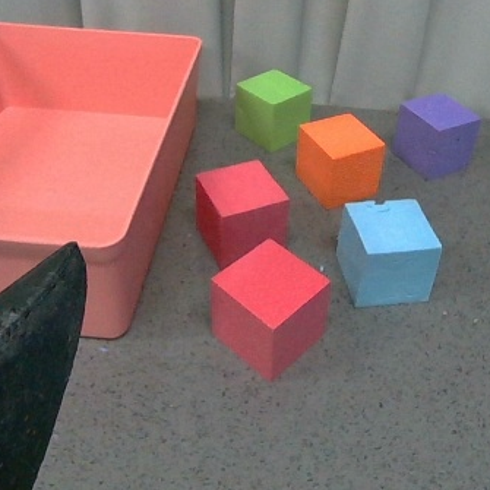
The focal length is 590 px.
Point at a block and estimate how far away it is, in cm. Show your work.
Position in the image: (269, 300)
Endpoints: (229, 265), (310, 346)
Apparent span = √((310 − 229)² + (346 − 265)²) = 115 px
Real span ≈ 8.1 cm
Depth = focal length × real span / apparent span = 590 × 8.1 / 115 = 41.6 cm
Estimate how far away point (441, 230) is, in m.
0.543
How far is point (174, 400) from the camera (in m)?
0.382
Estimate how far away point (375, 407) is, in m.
0.385
